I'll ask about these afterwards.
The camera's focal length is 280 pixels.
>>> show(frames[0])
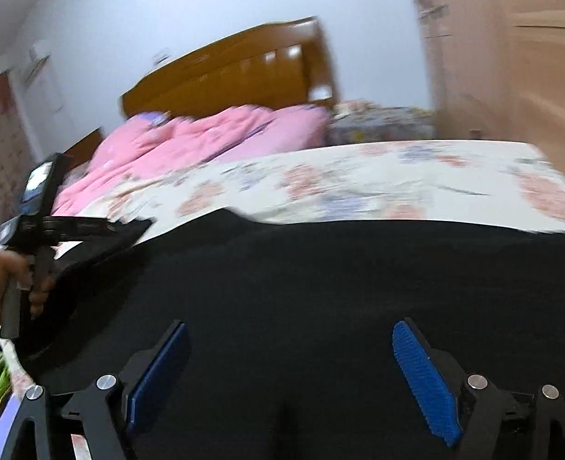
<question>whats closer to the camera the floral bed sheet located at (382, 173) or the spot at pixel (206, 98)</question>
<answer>the floral bed sheet located at (382, 173)</answer>
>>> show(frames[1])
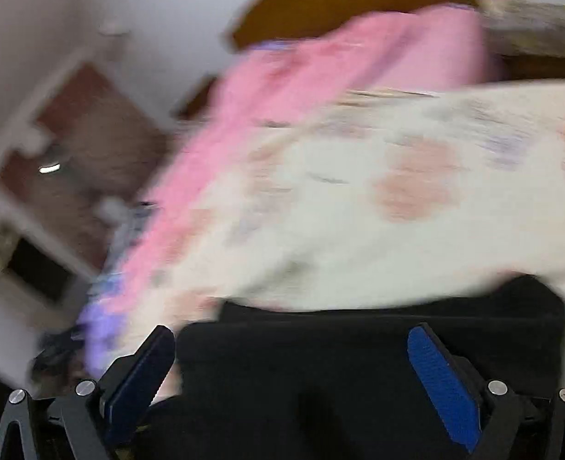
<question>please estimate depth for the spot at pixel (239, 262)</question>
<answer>around 352 millimeters</answer>
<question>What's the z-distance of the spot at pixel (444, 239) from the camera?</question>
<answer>around 174 millimeters</answer>
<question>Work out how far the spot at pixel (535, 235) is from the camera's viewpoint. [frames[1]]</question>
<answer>around 124 millimeters</answer>
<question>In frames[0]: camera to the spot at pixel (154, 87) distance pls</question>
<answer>around 1874 millimeters</answer>
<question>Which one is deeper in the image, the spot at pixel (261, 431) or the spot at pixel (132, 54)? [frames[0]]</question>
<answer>the spot at pixel (132, 54)</answer>
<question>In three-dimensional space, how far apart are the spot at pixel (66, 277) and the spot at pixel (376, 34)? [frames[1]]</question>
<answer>around 4638 millimeters</answer>
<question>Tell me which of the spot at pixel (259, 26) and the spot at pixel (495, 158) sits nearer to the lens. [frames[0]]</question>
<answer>the spot at pixel (495, 158)</answer>
